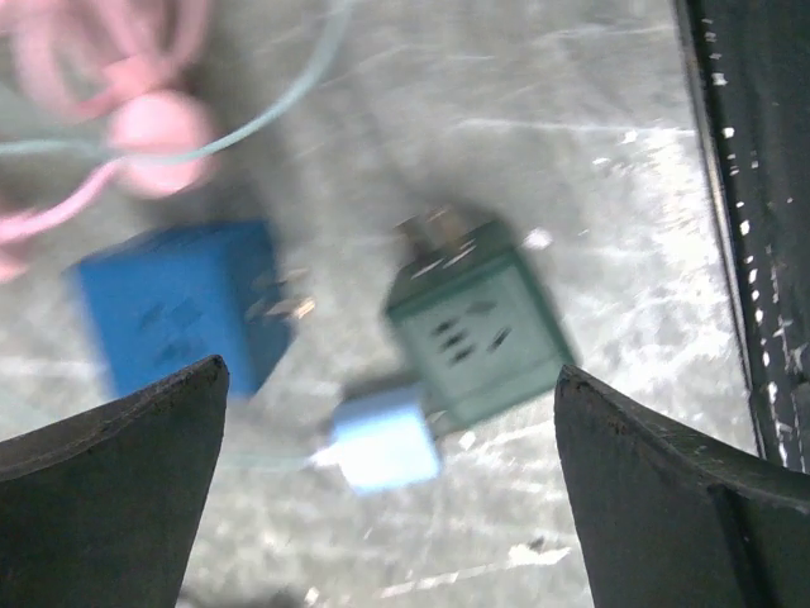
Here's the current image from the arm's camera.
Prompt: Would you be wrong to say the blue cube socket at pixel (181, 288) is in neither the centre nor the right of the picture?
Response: no

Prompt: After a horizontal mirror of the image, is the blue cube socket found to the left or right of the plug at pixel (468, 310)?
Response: right

